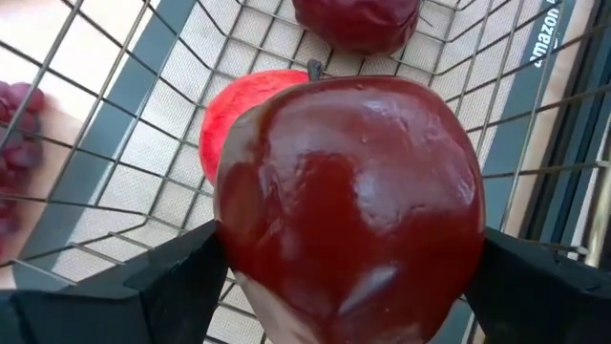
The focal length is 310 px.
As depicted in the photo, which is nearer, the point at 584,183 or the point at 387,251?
the point at 387,251

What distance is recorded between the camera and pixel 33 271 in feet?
0.67

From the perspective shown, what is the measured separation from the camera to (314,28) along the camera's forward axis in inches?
7.82

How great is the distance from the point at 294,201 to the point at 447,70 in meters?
0.21

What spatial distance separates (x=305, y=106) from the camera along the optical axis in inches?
2.77

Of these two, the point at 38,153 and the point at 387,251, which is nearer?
the point at 387,251

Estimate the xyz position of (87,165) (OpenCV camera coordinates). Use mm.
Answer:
(-154, -5, 214)

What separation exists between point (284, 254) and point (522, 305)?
5.7 centimetres

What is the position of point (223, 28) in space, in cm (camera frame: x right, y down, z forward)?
(-6.3, -11.1, 23.3)

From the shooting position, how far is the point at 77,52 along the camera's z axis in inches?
8.93

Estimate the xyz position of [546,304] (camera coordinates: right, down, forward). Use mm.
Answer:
(51, 28, 65)

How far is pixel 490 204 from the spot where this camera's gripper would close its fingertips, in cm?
16.0

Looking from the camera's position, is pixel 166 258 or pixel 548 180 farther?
pixel 548 180

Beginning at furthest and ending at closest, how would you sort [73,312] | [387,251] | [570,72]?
[570,72]
[387,251]
[73,312]

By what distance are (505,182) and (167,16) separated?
280 mm

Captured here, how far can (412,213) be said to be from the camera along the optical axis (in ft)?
0.22

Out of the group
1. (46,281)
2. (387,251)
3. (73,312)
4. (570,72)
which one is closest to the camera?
(73,312)

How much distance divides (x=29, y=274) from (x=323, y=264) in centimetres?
23.7

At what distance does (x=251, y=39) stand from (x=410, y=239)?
8.32 inches

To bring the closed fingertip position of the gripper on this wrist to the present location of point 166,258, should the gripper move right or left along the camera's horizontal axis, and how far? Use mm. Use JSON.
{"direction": "left", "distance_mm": 43}

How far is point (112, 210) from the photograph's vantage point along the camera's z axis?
0.648ft

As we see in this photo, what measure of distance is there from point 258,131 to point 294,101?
0.036 ft

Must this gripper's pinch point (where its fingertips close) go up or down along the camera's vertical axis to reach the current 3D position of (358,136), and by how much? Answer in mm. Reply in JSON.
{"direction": "up", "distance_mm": 27}

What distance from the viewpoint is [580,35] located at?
0.23 meters

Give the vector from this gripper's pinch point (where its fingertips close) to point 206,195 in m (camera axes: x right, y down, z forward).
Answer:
(-0.080, -0.003, 0.103)

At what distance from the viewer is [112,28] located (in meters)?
0.23

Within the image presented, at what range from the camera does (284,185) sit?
0.220ft
